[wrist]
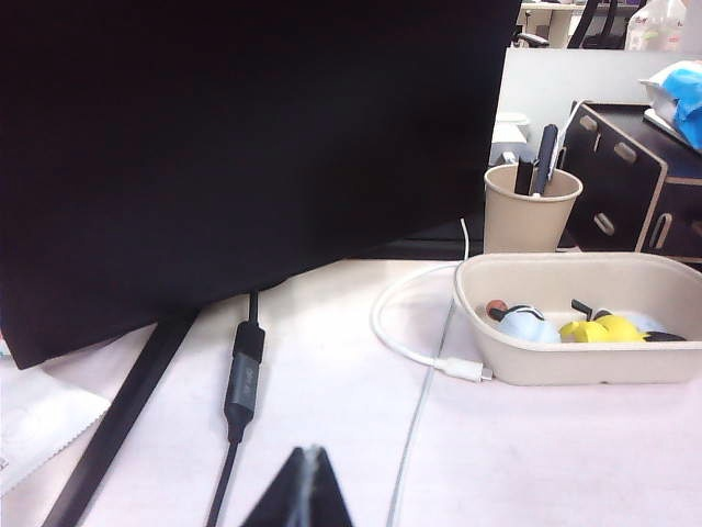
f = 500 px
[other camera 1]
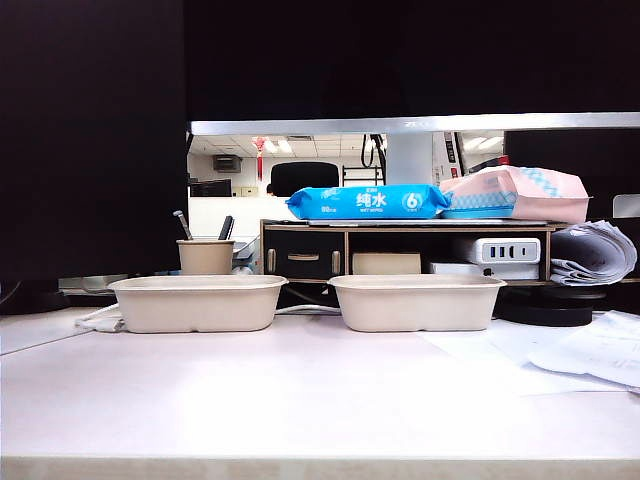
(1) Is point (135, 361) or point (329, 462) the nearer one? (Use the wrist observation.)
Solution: Point (329, 462)
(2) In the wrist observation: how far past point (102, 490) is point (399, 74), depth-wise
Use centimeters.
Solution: 6.5 centimeters
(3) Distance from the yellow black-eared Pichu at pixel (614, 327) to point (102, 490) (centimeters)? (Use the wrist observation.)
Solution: 33.1 centimeters
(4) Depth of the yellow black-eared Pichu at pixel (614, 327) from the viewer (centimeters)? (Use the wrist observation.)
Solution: 34.5 centimeters
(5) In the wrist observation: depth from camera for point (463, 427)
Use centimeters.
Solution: 30.5 centimeters
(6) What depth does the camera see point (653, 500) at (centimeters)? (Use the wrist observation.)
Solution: 26.4 centimeters
